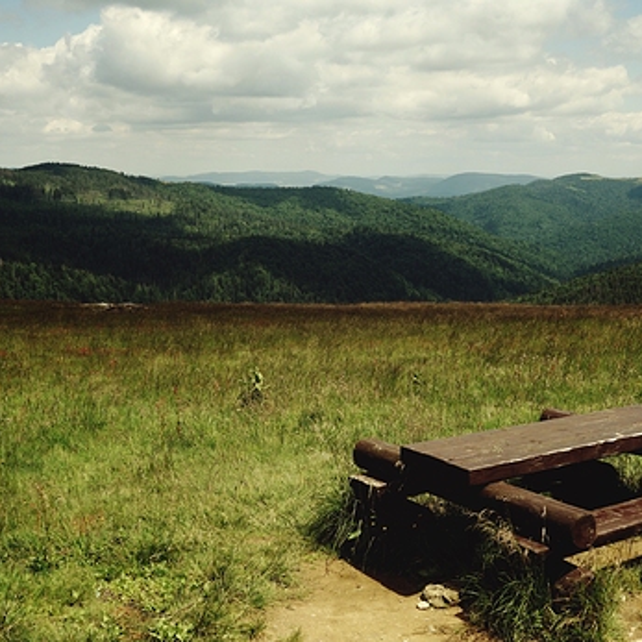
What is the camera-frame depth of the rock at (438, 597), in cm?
435.2
